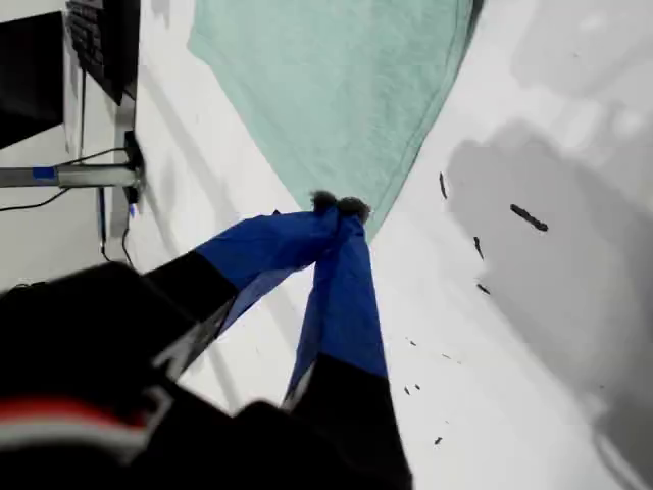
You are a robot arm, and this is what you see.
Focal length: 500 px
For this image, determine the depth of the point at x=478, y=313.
It's roughly 8.2 in from the lens.
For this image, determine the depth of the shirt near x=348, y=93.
It's roughly 10.3 in from the lens.
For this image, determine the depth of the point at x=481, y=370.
It's roughly 8.3 in from the lens.
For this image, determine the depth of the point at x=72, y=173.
It's roughly 24.9 in from the lens.
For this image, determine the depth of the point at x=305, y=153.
It's roughly 12.0 in from the lens.
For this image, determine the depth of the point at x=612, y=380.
It's roughly 6.5 in from the lens.
